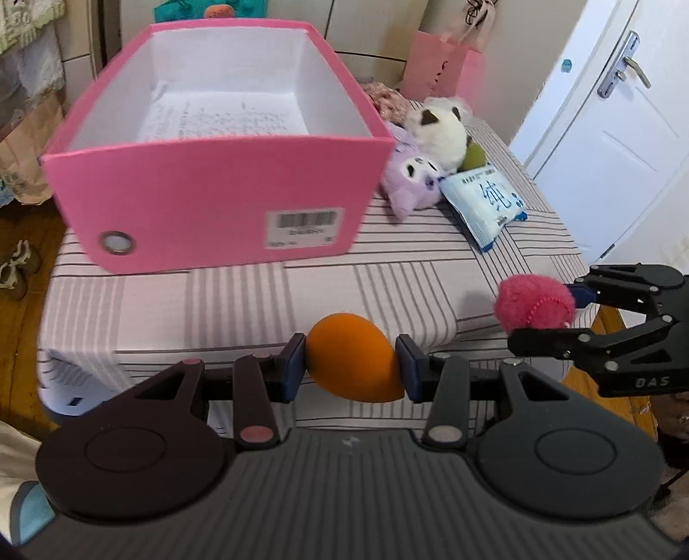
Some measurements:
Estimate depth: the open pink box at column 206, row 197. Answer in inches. Around 6.5 inches
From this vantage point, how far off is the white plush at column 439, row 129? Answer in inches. Around 12.4 inches
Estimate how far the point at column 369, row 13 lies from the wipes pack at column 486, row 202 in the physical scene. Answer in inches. Around 38.6 inches
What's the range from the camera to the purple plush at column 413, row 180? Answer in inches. Around 11.2 inches
